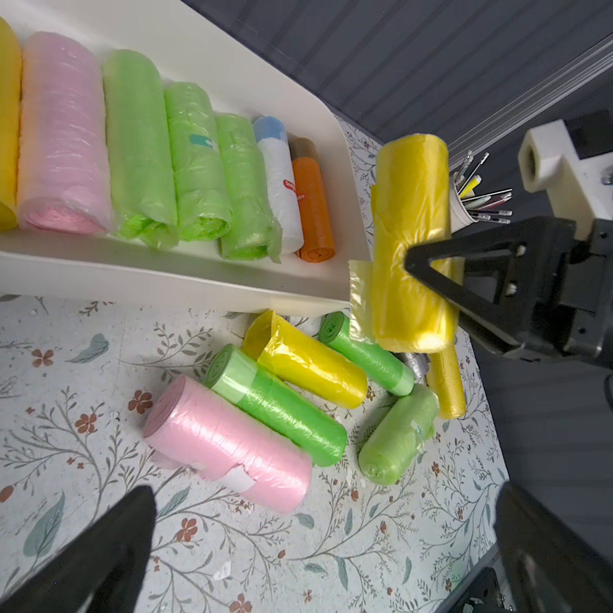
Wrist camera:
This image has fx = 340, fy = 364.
**Tell me the sideways distance I'd have to cover to line up with the green roll at pixel <236, 377>. I need it in cm.**
left 6.9

**Give the sideways, vertical and forward/back distances from the fingertips to the shallow cream-white plastic storage box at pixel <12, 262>. I need it in cm.**
left 15.9, up 2.7 and forward 10.5

**Fingertips to the pink roll at pixel <202, 432>, what's the distance? I need it in cm.**
17.0

**Hey, is the yellow roll at pixel <294, 356> within 40 cm of your fingertips right now? Write 1 for yes and 0 for no.**
1

